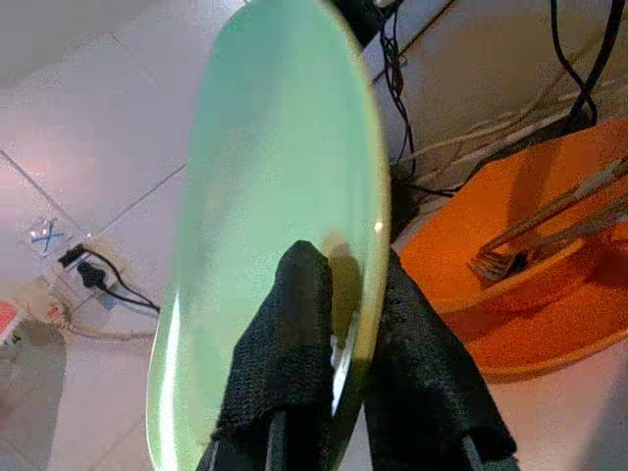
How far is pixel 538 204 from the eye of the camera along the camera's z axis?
319 mm

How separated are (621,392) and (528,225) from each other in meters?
0.123

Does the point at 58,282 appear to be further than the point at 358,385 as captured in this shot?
Yes

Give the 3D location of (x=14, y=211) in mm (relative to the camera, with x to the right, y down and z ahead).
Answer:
(-466, -33, 615)

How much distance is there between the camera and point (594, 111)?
35.3cm

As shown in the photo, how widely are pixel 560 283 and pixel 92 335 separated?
640mm

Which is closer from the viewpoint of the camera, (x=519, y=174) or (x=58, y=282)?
(x=519, y=174)

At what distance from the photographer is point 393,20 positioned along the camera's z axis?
1.473 feet

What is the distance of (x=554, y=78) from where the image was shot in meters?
0.374

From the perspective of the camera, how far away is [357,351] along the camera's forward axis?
6.7 centimetres

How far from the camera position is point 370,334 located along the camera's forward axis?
6.7cm

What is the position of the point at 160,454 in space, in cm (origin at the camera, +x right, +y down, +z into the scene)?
(-7.1, 10.4, 18.4)

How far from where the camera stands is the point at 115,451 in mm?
607

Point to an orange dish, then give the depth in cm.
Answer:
(530,294), 24.5 cm

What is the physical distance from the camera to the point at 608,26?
0.278 metres

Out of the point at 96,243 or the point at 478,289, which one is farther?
the point at 96,243

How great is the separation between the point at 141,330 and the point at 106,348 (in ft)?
0.187

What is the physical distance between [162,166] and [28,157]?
20.3 centimetres
